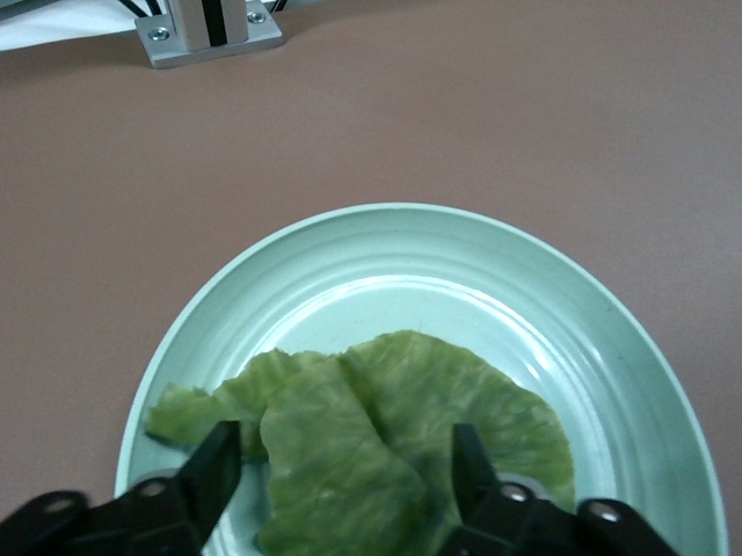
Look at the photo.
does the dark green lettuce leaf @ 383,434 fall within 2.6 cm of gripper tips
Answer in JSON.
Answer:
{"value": true}
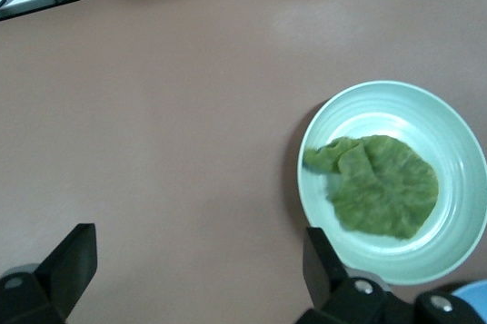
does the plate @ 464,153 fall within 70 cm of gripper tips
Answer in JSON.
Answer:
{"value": true}
